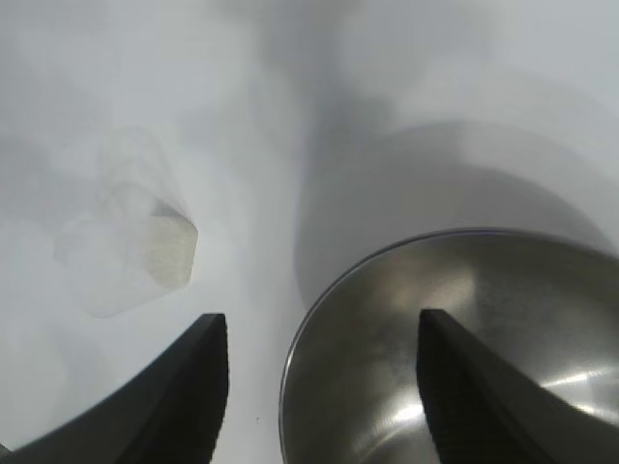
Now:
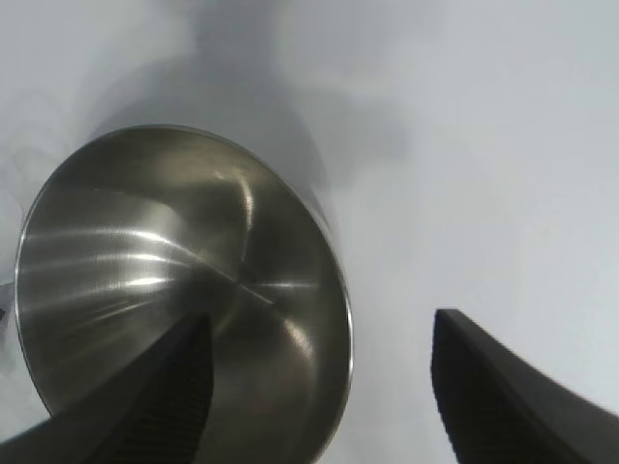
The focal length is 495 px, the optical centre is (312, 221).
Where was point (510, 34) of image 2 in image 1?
out of view
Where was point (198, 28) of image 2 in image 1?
[293, 73]
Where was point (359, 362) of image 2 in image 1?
hidden
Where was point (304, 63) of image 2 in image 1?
[401, 104]
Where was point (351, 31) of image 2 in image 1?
[452, 70]
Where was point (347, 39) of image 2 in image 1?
[448, 78]
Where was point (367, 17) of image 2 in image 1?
[469, 55]
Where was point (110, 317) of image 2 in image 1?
hidden
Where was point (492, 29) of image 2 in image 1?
out of view
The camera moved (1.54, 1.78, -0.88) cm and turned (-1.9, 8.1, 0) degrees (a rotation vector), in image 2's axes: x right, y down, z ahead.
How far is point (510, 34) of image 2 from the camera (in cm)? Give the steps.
In image 1: out of view, so can't triangulate
Estimated depth ≈ 27.2 cm
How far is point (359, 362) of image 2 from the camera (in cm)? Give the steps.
In image 1: hidden, so can't triangulate
Estimated depth ≈ 29.6 cm
